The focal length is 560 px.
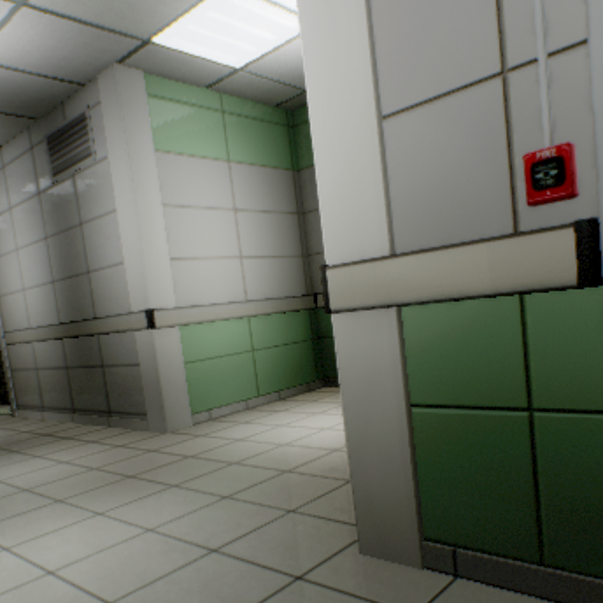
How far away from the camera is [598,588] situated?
158 cm

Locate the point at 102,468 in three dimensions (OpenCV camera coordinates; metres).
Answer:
(-1.47, 1.25, 4.02)

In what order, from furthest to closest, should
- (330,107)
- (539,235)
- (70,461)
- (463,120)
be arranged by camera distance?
(70,461), (330,107), (463,120), (539,235)

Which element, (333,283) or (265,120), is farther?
(265,120)

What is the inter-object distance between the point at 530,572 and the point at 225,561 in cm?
118

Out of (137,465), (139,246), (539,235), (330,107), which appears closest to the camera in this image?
(539,235)

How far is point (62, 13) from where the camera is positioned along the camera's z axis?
14.0 feet

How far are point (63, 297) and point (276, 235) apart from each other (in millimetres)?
2448

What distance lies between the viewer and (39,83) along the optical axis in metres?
5.32

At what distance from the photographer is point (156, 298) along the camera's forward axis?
203 inches

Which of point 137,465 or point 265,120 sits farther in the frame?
point 265,120

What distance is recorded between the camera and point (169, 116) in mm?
5547

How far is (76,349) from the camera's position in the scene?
614cm

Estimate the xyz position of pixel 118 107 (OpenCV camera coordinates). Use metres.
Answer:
(-1.61, -1.67, 5.14)

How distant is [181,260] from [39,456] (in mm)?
2184

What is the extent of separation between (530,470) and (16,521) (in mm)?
2767

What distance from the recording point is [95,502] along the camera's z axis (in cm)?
322

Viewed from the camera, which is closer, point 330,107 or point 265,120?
point 330,107

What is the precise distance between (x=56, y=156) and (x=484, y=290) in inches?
215

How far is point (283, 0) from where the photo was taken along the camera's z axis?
4.49 meters

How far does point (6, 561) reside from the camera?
2467mm

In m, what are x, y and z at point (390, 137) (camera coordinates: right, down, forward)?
(0.30, -0.54, 1.99)

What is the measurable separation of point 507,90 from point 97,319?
485cm
